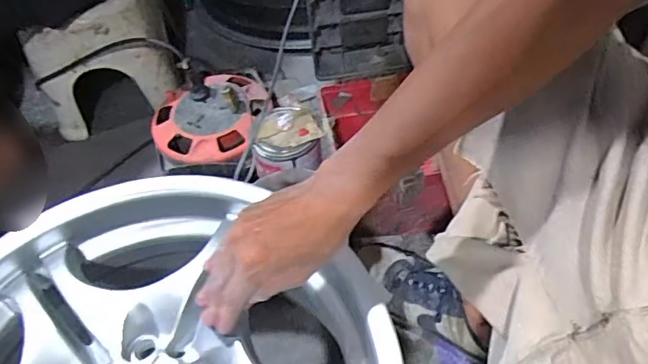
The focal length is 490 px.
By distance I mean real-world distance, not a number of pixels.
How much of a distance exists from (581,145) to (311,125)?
1.269 feet

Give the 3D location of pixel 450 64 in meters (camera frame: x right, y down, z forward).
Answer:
(0.089, -0.083, 0.349)

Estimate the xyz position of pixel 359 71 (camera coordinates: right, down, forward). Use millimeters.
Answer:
(53, -164, 728)

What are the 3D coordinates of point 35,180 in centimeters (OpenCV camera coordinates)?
(-49.5, -0.2, 84.3)

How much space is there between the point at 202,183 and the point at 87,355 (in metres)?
0.199

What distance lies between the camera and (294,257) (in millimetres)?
394

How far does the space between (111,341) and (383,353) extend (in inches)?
10.07

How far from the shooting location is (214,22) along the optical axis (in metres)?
1.034

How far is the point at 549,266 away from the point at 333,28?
0.442 meters

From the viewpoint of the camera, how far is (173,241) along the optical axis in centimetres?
56.3

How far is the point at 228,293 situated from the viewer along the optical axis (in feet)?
1.331

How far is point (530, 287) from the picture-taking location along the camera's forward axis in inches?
15.62

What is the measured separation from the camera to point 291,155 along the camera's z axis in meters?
0.682

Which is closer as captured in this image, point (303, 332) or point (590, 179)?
point (590, 179)

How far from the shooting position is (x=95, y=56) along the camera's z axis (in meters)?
0.784

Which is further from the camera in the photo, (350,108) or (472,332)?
(350,108)

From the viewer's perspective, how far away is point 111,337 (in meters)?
0.463

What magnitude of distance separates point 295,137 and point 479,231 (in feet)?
1.009

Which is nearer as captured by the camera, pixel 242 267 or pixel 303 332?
pixel 242 267

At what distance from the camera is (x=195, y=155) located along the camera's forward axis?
29.70 inches

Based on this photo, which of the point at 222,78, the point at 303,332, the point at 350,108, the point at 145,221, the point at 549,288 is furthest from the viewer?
the point at 222,78

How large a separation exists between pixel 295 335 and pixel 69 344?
0.282 m

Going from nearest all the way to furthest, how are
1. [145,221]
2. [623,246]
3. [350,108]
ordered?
[623,246]
[145,221]
[350,108]
